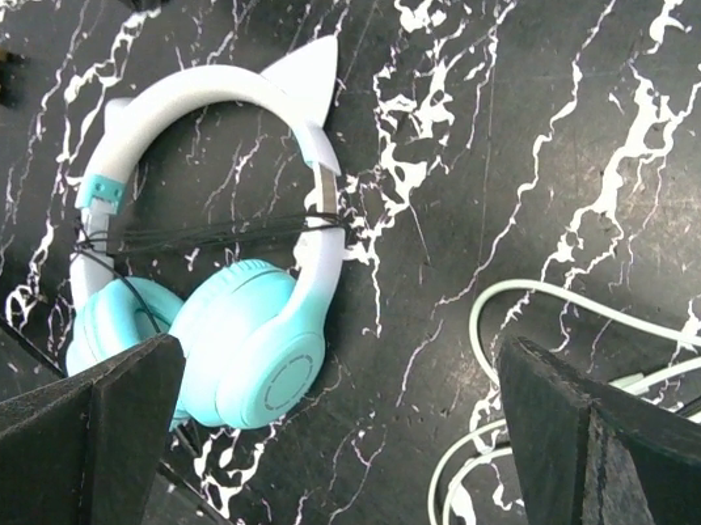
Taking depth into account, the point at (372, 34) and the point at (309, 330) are 164 mm apart.
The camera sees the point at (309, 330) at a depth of 282 mm.
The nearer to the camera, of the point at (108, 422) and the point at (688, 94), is the point at (108, 422).
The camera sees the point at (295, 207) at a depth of 333 mm.
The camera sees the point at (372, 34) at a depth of 313 mm.
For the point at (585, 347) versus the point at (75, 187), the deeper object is the point at (75, 187).
